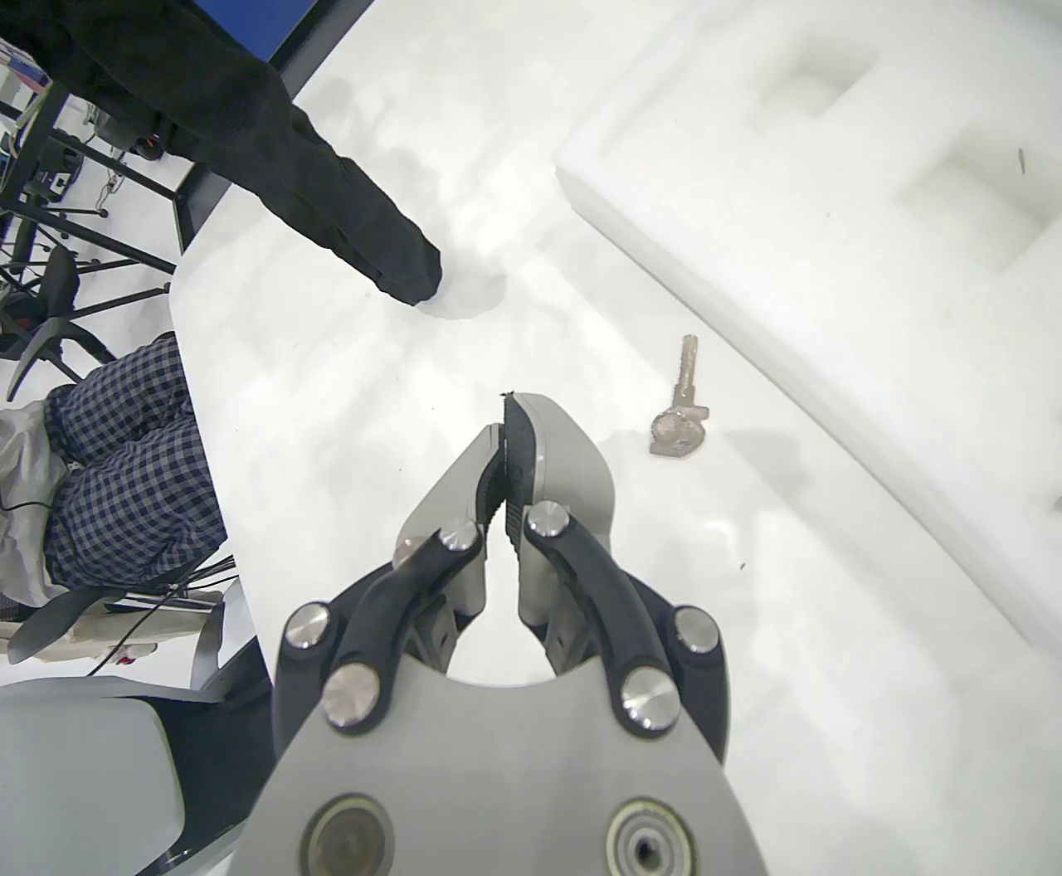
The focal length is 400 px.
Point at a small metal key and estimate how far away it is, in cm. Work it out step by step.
Location: (676, 430)
Endpoints: (673, 456), (696, 335)
Size in pixels = √((696 − 673)² + (456 − 335)²) = 123 px
True size ≈ 6.4 cm
Depth = focal length × true size ÷ size in pixels = 400 × 6.4 ÷ 123 = 20.8 cm
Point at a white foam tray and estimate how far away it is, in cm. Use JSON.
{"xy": [842, 181], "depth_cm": 15.3}
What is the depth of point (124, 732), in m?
0.326
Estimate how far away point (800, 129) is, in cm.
16.3
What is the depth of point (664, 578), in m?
0.193
